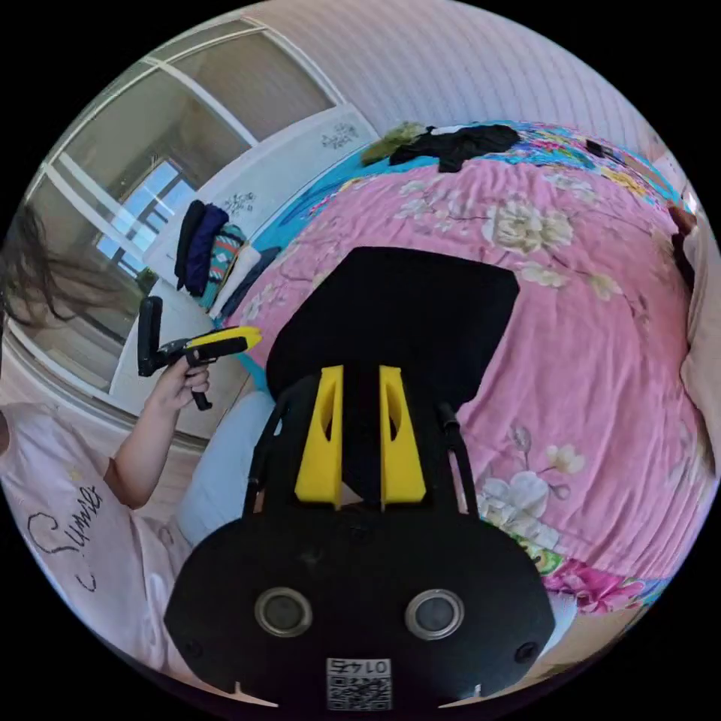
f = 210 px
Q: Does the camera see point (221, 399) from a shorter distance than point (336, 194)? Yes or no?
A: No
Q: Of point (207, 204) and point (250, 192), which one is farther from the camera?
A: point (250, 192)
Q: hey which is further back, point (495, 505) or point (190, 309)
A: point (190, 309)
